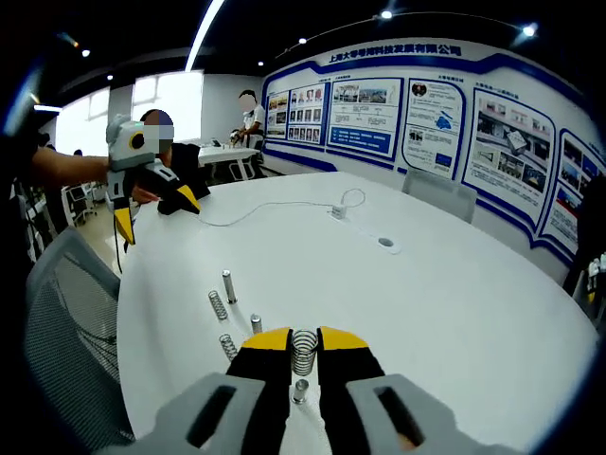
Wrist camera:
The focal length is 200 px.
the white-and-blue wall display boards near (365,114) camera range:
84.8 in
distance from camera to the surface at (359,293):
12.7 in
the surface at (285,252) depth (from camera):
16.4 in
depth reading for the surface at (377,214):
25.7 in
camera-to-surface at (232,203) distance:
25.2 in
d(the surface at (285,252), the white-and-blue wall display boards near (365,114)):
97.9 in
the surface at (180,350) observed depth:
7.5 in
